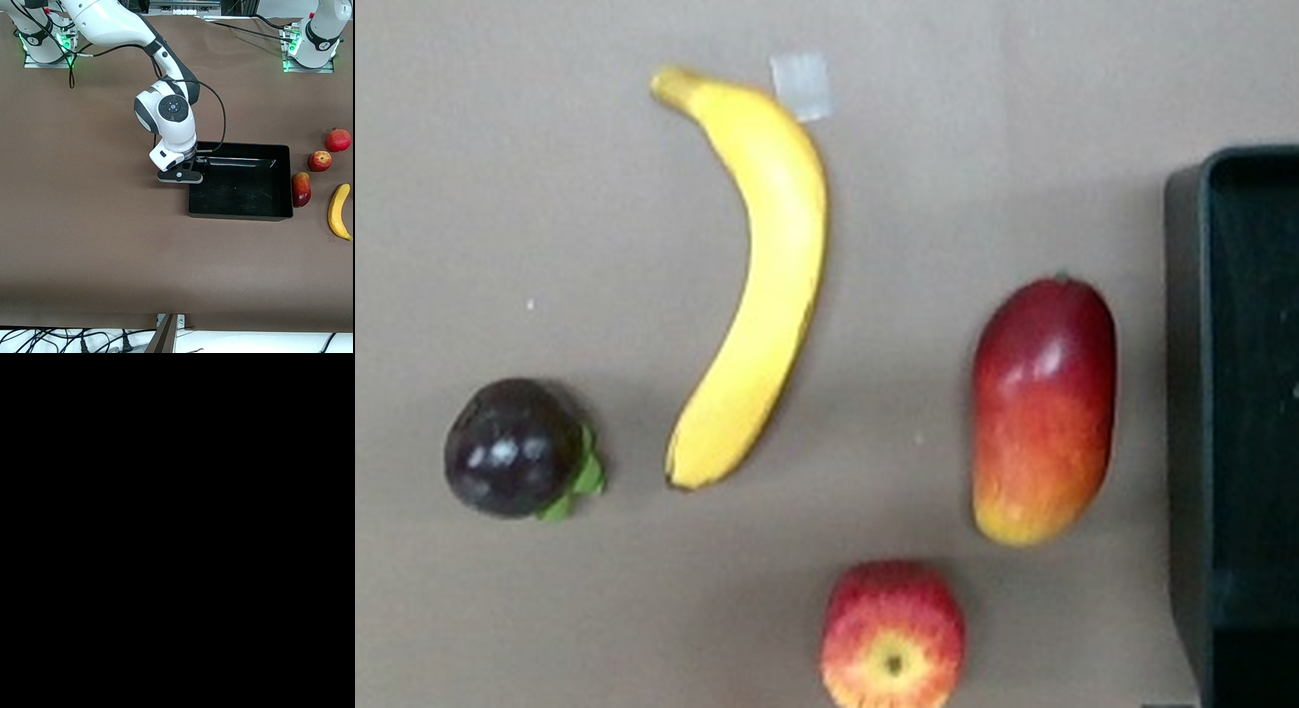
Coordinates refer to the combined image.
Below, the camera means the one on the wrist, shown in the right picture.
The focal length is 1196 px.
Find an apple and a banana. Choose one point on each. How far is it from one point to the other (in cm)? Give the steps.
Apple: pixel (891, 645), depth ≈ 51.3 cm
Banana: pixel (759, 275), depth ≈ 52.5 cm
Gap across the image ≈ 16.9 cm
Depth gap = 52.5 − 51.3 = 1.2 cm
Straight-line distance = √(gap across the image² + depth gap²) = √(16.9² + 1.2²) = 16.9 cm
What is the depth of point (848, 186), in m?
0.552
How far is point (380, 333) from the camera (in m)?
0.562
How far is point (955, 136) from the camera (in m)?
0.549
